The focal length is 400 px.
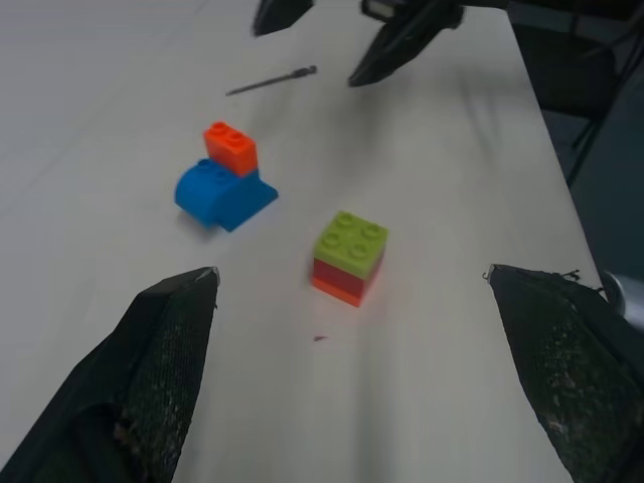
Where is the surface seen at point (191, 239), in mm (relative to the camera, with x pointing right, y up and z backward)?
(-82, 2, -249)

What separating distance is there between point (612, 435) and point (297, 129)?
29.9 centimetres

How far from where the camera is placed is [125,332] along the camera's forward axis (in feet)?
0.223

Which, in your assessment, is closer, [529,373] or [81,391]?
[81,391]

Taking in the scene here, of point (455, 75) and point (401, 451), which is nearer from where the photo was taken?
point (401, 451)

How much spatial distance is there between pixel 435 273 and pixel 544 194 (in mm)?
119

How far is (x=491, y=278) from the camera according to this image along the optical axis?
10.4 cm

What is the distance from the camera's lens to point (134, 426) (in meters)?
0.060

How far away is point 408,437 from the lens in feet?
0.594

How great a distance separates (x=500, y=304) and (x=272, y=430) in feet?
0.416

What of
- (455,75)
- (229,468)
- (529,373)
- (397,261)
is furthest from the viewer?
(455,75)

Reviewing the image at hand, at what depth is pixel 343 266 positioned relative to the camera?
20.2cm

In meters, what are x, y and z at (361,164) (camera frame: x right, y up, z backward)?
(0.029, 0.060, -0.300)

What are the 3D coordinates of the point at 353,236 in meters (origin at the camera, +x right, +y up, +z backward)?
(0.016, 0.003, -0.210)

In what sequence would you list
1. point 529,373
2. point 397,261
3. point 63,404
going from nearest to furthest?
point 63,404 < point 529,373 < point 397,261

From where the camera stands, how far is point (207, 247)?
9.69 inches

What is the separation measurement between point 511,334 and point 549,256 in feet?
0.619

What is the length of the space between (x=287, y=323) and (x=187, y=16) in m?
0.419

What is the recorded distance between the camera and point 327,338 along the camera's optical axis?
21.1 cm

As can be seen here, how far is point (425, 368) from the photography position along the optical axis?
202 millimetres

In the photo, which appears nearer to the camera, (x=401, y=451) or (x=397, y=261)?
(x=401, y=451)

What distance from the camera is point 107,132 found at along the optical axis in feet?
1.040
